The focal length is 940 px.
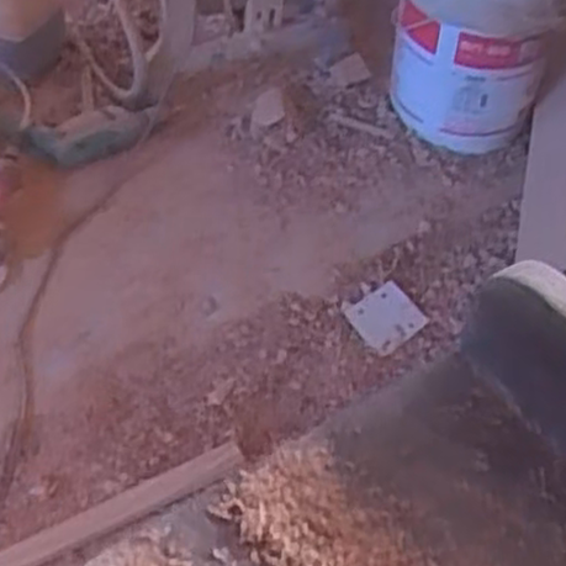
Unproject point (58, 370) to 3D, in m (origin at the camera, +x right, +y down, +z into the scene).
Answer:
(-0.337, 0.132, 1.426)

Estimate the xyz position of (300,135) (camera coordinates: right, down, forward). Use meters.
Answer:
(0.033, -0.277, 1.761)

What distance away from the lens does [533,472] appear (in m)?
0.440

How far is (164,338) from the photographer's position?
1480 mm

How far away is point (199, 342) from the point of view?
58.39 inches

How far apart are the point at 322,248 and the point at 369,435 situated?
1.219 m

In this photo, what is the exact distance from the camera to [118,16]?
1904 millimetres

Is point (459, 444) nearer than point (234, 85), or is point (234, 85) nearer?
point (459, 444)

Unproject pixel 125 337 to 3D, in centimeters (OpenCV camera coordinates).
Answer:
(-24.4, 8.4, 146.7)

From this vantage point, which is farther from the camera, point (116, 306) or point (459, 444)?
point (116, 306)

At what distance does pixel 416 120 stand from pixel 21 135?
738 millimetres

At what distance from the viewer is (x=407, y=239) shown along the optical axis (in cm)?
165.1

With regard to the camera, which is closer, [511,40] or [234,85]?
[511,40]

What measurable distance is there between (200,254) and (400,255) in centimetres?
34.5

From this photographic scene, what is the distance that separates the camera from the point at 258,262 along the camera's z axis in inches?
62.32

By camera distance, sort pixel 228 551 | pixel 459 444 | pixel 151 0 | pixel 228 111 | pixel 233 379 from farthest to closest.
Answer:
1. pixel 151 0
2. pixel 228 111
3. pixel 233 379
4. pixel 459 444
5. pixel 228 551

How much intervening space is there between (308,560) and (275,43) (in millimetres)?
1533

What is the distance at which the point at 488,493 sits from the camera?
0.434 meters

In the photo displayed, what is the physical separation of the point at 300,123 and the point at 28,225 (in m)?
0.554

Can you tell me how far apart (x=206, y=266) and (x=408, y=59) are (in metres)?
0.534

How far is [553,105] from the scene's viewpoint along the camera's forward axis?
68.00 inches

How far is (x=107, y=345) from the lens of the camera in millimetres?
1450

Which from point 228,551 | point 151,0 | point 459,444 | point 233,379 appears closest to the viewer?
point 228,551
